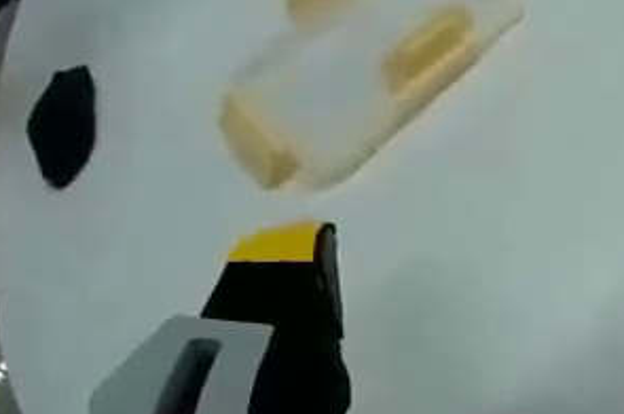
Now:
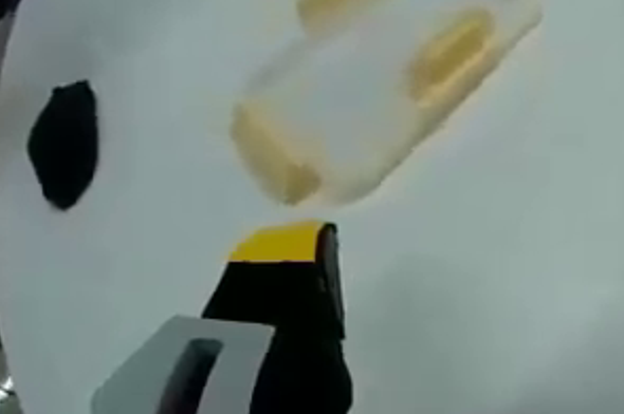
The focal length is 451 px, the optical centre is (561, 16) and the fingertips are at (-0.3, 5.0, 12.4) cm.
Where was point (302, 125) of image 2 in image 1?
[287, 116]
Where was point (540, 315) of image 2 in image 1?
[534, 315]
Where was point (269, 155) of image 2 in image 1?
[256, 145]
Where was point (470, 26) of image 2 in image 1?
[448, 22]
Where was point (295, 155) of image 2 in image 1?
[276, 142]
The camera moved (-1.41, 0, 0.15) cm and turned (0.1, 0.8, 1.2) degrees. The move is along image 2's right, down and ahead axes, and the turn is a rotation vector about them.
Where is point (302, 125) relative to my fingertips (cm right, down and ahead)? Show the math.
Match in image 1: (287, 116)
Lens distortion: too large to triangulate
Estimated depth: about 19.9 cm
Right of the camera: about -13.3 cm
Down from the camera: about 5.6 cm
From the fingertips = (right, down, depth) - fingertips = (-13.3, 5.6, 19.9) - (-0.3, 5.0, 12.4) = (-13.0, 0.6, 7.5) cm
Between the fingers? no
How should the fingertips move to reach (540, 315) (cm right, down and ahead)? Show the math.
Match in image 1: (534, 315)
Lens distortion: too large to triangulate
Estimated depth: about 13.8 cm
Right of the camera: about -0.8 cm
Down from the camera: about 11.0 cm
From the fingertips = (right, down, depth) - fingertips = (-0.8, 11.0, 13.8) - (-0.3, 5.0, 12.4) = (-0.5, 6.0, 1.4) cm
Between the fingers? no
